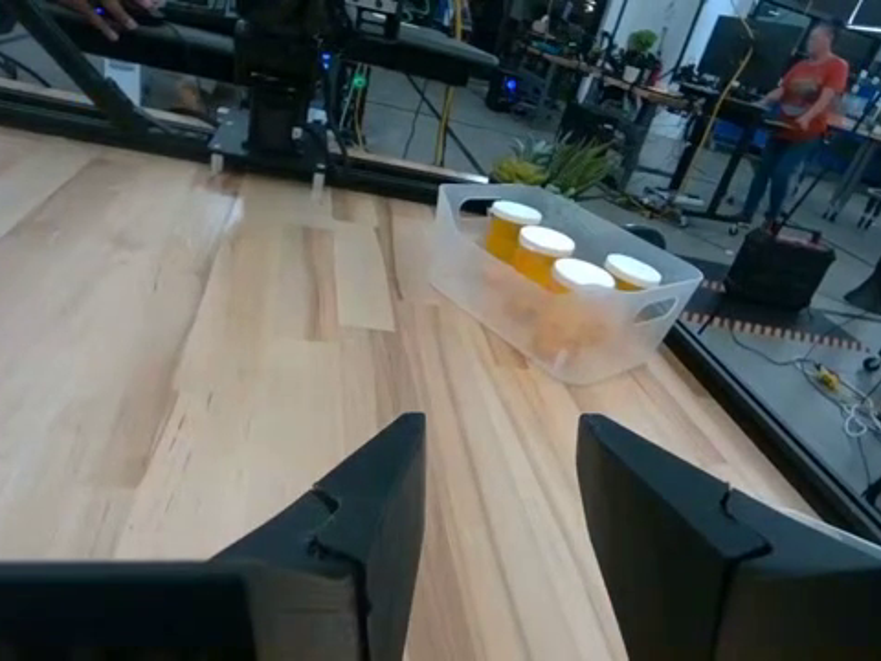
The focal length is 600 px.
(1) How far is the white cap at (x=634, y=272) beyond where the jaws currently end, along the gripper axis?
Solution: Estimated 0.358 m.
(2) How far sideways must you move the gripper to be aligned with the white cap at (x=634, y=272)?
Solution: I'd say 0.128 m to the right.
